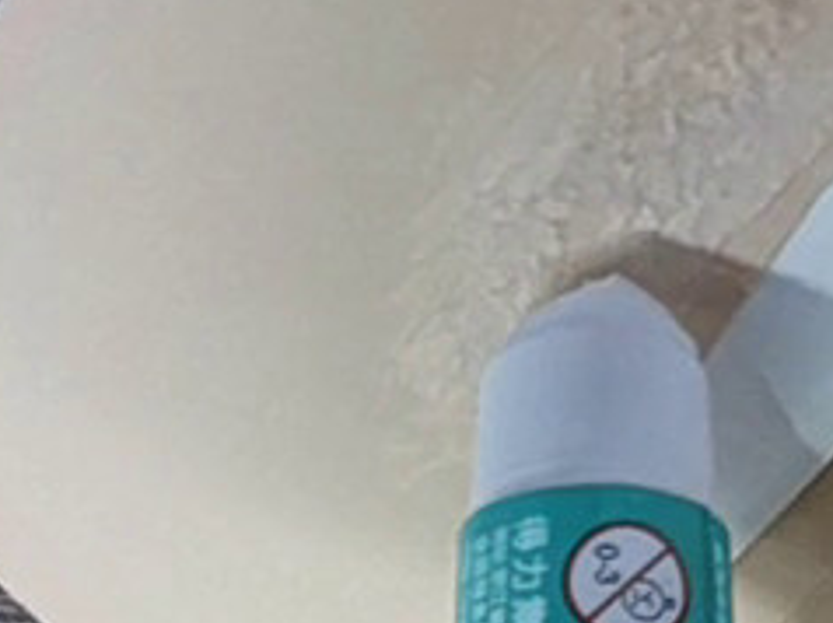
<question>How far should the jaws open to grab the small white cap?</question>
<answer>Roughly 1.9cm</answer>
